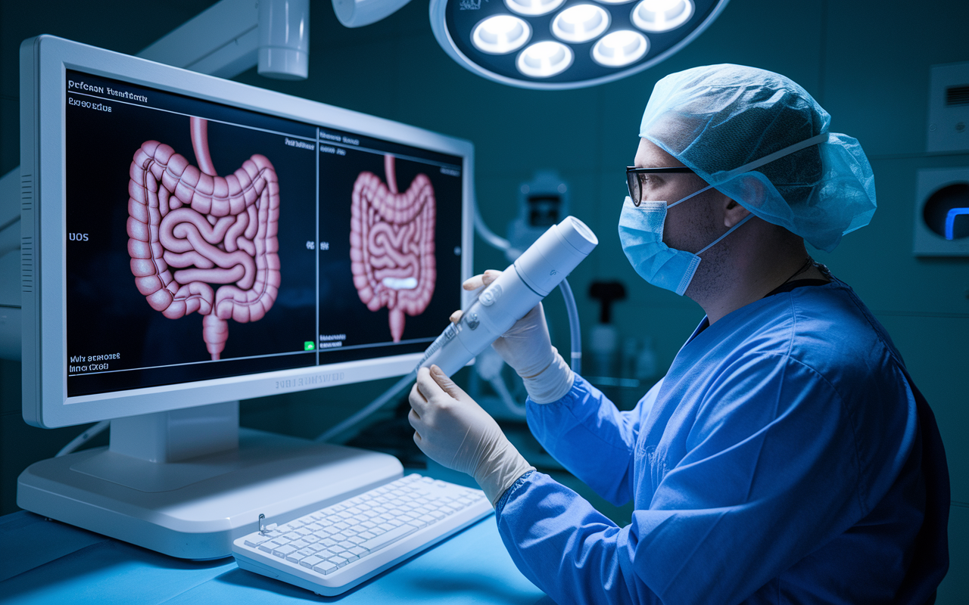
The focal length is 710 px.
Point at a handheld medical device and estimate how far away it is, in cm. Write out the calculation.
Location: (512, 296)
Edges: (418, 367), (588, 228)
Apparent span = sqrt((588 - 418)^2 + (367 - 228)^2) = 220 px
Real span ≈ 23.2 cm
Depth = focal length * real span / apparent span = 710 * 23.2 / 220 = 74.9 cm
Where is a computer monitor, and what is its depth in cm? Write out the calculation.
Location: (215, 283)
Edges: (145, 543), (269, 94)
Apparent span = sqrt((269 - 145)^2 + (543 - 94)^2) = 466 px
Real span ≈ 49.4 cm
Depth = focal length * real span / apparent span = 710 * 49.4 / 466 = 75.3 cm
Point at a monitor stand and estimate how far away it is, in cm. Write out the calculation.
Location: (197, 482)
Edges: (17, 494), (400, 467)
Apparent span = sqrt((400 - 17)^2 + (494 - 467)^2) = 384 px
Real span ≈ 41.2 cm
Depth = focal length * real span / apparent span = 710 * 41.2 / 384 = 76.2 cm
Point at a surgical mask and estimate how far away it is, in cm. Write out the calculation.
Location: (654, 221)
Edges: (633, 263), (824, 134)
Apparent span = sqrt((824 - 633)^2 + (263 - 134)^2) = 230 px
Real span ≈ 23.2 cm
Depth = focal length * real span / apparent span = 710 * 23.2 / 230 = 71.6 cm
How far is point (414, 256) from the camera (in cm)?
98.6
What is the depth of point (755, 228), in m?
0.668
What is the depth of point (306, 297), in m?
0.846
